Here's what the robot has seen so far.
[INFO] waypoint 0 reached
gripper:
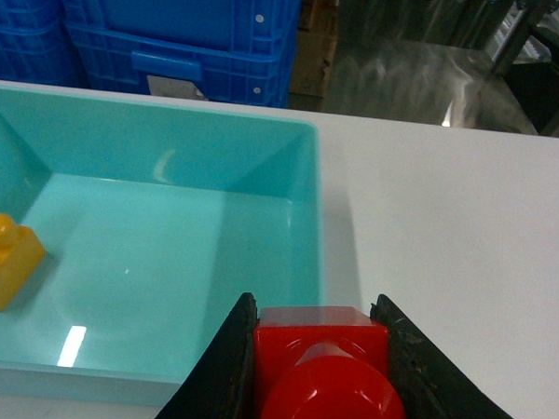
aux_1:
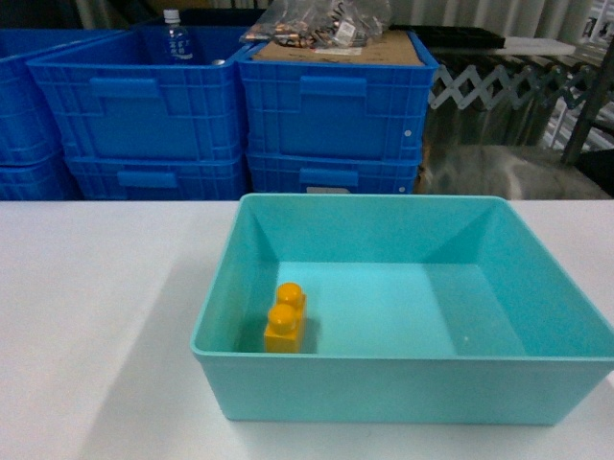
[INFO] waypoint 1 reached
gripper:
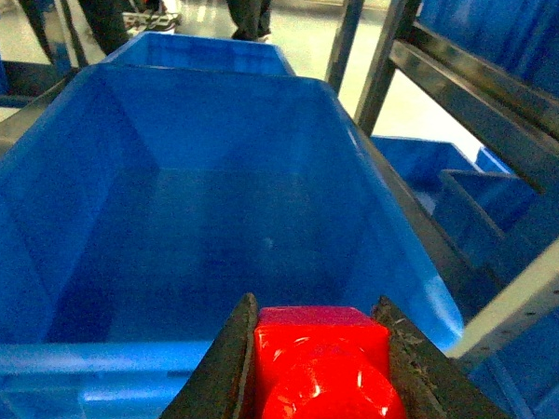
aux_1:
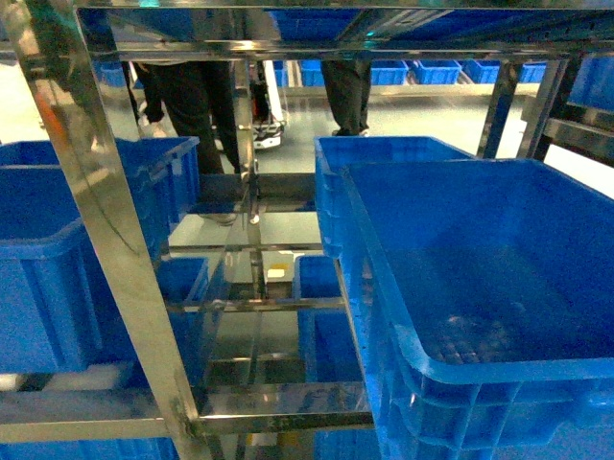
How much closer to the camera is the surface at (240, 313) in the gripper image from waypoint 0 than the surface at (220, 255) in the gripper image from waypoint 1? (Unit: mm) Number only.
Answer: 400
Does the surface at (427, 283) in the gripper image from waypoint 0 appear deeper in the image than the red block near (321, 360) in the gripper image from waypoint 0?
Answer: Yep.
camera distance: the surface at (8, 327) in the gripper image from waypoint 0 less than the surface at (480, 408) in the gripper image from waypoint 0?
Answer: Nope.
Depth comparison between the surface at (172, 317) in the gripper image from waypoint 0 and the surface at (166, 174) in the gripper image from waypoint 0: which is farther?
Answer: surface at (166, 174) in the gripper image from waypoint 0
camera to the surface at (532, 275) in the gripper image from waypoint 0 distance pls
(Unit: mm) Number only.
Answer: 399
